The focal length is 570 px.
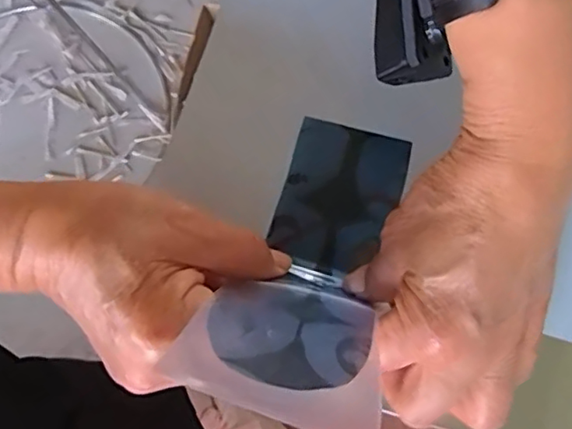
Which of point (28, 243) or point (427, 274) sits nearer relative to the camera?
point (427, 274)

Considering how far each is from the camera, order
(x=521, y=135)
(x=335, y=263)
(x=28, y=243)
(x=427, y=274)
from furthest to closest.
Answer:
(x=335, y=263) > (x=28, y=243) > (x=427, y=274) > (x=521, y=135)

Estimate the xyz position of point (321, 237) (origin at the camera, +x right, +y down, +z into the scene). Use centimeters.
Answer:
(1.9, 1.1, 29.4)

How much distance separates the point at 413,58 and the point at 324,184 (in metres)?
0.090

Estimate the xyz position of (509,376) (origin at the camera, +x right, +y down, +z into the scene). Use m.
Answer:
(0.096, 0.069, 0.238)

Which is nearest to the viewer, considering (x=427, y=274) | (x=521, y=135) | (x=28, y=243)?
(x=521, y=135)

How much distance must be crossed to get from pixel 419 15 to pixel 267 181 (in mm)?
116

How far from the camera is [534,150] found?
7.39 inches

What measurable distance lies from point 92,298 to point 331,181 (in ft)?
0.431

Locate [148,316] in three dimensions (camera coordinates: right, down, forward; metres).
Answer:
(-0.048, 0.036, 0.213)

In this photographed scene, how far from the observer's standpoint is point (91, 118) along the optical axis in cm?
80.7

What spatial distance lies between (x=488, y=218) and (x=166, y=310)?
12.0 cm

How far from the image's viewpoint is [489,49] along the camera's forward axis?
0.190m

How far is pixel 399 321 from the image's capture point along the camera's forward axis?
8.70 inches

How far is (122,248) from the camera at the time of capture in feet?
0.731

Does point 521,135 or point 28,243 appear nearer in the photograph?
point 521,135

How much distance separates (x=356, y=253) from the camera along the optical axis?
11.43 inches

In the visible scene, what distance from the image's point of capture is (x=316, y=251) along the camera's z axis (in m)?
0.293

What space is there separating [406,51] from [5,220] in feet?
0.565

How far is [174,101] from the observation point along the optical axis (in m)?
0.798

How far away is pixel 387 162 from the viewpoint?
0.297 metres

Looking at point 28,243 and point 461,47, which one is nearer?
point 461,47

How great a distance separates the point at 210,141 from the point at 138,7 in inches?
23.86
